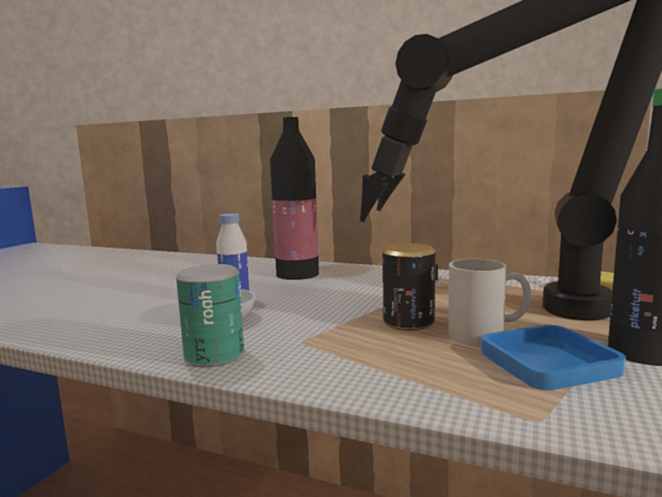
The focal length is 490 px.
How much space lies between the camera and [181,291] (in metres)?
0.571

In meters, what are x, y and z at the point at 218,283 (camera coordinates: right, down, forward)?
(-0.130, 0.040, 0.565)

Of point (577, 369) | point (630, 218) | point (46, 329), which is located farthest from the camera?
point (46, 329)

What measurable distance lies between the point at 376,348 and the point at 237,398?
188mm

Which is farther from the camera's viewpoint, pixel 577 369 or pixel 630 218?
pixel 630 218

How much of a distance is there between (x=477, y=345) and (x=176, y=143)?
3.814ft

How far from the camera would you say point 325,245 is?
4.431ft

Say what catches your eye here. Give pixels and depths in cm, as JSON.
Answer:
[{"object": "tray", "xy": [551, 355], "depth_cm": 57.9}, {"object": "bottle", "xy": [294, 205], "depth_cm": 93.5}, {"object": "can", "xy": [409, 286], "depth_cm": 66.3}]

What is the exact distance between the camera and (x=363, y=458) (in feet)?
4.711

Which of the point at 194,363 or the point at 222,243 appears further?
the point at 222,243

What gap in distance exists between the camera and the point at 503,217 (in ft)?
3.787

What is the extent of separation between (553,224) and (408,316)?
61.4 centimetres

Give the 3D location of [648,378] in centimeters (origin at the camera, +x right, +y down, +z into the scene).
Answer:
(33.6, 13.8, 52.2)

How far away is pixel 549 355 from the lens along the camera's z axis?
579mm

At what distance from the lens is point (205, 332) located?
22.49 inches

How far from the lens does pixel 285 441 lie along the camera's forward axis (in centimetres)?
153.7

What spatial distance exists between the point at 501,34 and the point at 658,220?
0.318 m

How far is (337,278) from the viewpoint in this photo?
0.965 meters
